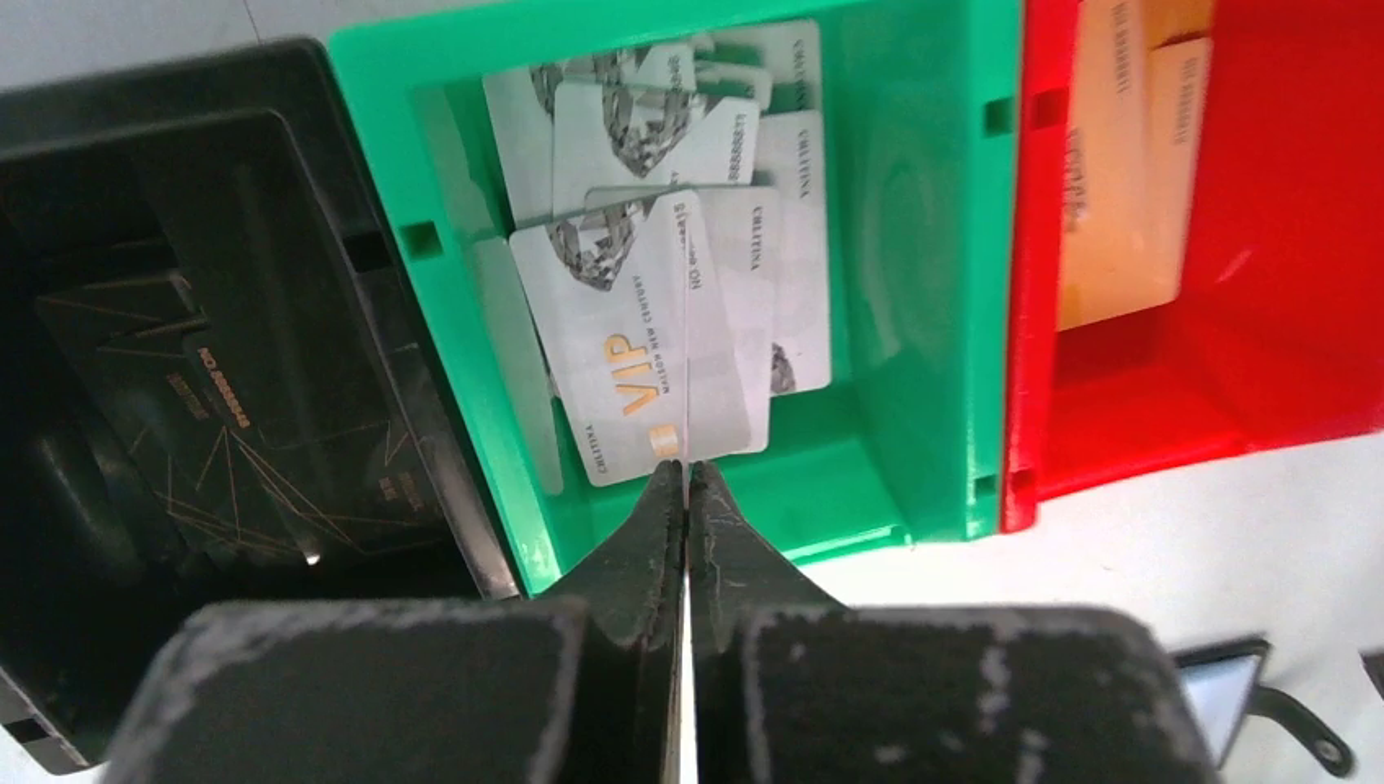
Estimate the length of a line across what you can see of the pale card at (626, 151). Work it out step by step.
Physical size ≈ 5.5 cm
Opposite edges: (553, 148), (754, 158)
Size in pixels = sqrt((754 - 553)^2 + (158 - 148)^2) = 201 px
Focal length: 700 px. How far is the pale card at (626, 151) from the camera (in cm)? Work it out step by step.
Depth = focal length * physical size / size in pixels = 700 * 5.5 / 201 = 19.2 cm
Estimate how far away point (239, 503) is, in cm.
21.7
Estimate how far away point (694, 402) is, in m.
0.221
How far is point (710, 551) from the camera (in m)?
0.095
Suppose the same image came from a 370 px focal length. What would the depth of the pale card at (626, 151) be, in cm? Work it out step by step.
Depth = focal length * physical size / size in pixels = 370 * 5.5 / 201 = 10.1 cm
